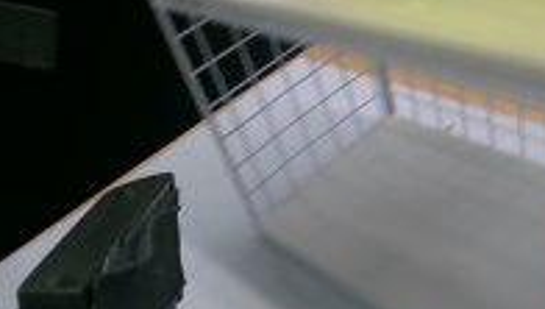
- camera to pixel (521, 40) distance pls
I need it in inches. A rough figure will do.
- Around 7 in.
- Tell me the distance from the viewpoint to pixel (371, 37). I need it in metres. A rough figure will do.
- I'd estimate 0.22 m.
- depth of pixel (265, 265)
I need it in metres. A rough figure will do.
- Estimated at 0.43 m.
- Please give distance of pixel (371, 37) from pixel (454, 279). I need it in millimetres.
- I'd say 196 mm.
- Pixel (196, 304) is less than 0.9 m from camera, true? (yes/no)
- yes
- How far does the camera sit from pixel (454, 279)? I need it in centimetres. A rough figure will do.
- 36 cm or so.
